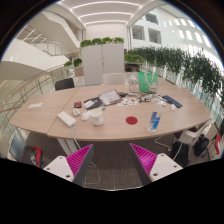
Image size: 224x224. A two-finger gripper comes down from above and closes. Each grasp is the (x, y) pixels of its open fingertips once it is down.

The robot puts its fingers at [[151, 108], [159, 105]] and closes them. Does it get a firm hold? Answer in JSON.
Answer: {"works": true}

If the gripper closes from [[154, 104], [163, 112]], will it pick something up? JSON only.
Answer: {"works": true}

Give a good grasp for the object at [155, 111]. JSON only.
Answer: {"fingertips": [[152, 107], [163, 108]]}

